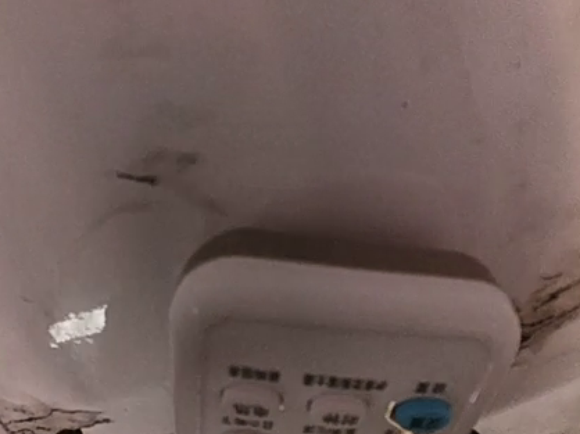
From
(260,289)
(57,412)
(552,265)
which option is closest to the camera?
(260,289)

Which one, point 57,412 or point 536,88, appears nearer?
point 536,88

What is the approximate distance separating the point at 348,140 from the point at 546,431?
0.09 m

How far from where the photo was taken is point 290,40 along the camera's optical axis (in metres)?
0.06

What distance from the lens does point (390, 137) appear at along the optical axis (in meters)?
0.07

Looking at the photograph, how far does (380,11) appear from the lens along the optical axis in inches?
2.38

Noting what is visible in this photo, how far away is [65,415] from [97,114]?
7.9 centimetres

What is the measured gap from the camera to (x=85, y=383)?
0.316ft

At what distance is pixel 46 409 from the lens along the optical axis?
10.3cm

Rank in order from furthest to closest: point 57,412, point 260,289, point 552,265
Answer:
point 57,412 → point 552,265 → point 260,289

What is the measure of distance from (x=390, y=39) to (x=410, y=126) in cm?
1.3

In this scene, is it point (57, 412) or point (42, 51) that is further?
point (57, 412)

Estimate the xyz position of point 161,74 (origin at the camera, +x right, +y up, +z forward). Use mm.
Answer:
(-18, 21, 65)

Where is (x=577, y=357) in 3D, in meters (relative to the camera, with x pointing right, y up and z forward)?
(0.064, -0.031, 0.090)

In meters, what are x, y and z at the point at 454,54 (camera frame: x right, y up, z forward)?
(0.024, 0.023, 0.063)

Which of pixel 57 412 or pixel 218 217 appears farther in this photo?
pixel 57 412

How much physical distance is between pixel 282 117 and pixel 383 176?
18mm

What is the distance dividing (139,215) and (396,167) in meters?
0.04

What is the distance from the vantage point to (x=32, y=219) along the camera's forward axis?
0.252 ft

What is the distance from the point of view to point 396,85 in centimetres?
6.5

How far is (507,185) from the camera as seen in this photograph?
2.83 inches

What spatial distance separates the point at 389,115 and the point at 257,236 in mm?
27

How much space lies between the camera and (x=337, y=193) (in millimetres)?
73
